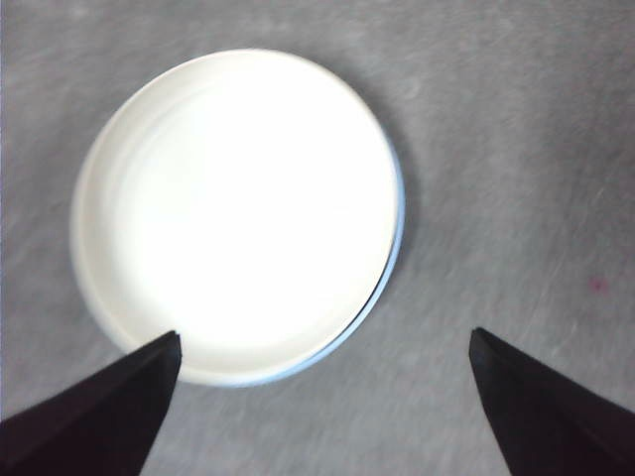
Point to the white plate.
[239, 207]
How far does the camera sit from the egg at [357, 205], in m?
no egg in view
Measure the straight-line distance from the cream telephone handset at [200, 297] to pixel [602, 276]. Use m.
no cream telephone handset in view
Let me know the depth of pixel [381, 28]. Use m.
0.325 metres
